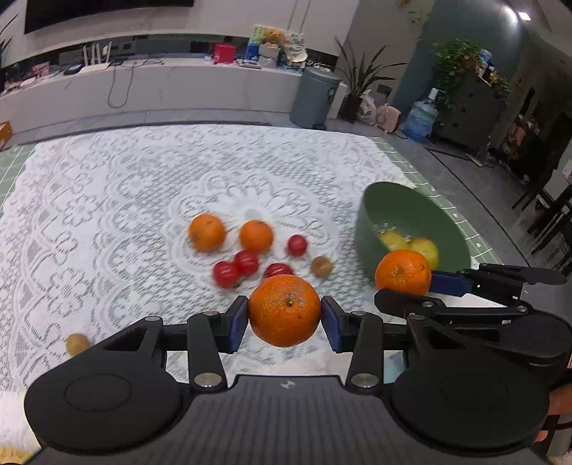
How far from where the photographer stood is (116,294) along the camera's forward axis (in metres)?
0.251

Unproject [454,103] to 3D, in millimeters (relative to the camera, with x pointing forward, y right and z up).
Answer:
(2133, 1765, 1424)

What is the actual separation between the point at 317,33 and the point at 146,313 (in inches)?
84.67

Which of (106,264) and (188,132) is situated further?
(188,132)

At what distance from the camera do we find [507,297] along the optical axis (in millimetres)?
141

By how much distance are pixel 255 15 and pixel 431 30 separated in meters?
1.682

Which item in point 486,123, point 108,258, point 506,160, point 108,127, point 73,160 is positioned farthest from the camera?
point 506,160

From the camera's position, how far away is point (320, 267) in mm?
333

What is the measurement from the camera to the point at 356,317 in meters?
0.110

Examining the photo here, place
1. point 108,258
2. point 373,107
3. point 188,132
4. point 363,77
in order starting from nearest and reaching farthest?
point 108,258 → point 188,132 → point 363,77 → point 373,107

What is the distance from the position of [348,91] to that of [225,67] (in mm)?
1053

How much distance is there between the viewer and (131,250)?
0.969 ft

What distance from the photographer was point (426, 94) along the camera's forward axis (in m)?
2.221

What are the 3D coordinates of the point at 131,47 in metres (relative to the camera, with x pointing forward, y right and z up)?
(1.193, -1.035, 1.268)

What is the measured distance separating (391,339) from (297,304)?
0.057 metres

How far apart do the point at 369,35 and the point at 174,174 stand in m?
2.193

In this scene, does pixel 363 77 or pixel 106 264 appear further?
pixel 363 77

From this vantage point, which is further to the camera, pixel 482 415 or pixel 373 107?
pixel 373 107

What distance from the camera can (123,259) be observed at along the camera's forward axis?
28.4 centimetres

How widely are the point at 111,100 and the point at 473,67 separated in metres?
3.244

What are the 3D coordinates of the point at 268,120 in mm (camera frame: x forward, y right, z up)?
(1657, -126, 790)

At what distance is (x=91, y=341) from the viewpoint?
20.7 cm

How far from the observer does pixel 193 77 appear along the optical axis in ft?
4.467
